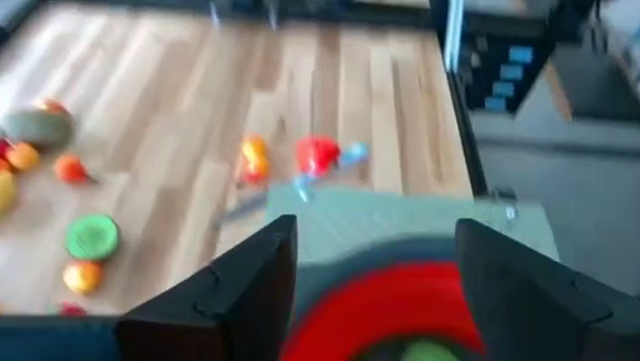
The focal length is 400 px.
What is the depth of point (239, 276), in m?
0.071
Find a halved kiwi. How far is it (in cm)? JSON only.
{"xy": [93, 233], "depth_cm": 42.2}
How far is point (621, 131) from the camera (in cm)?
191.9
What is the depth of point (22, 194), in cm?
47.6
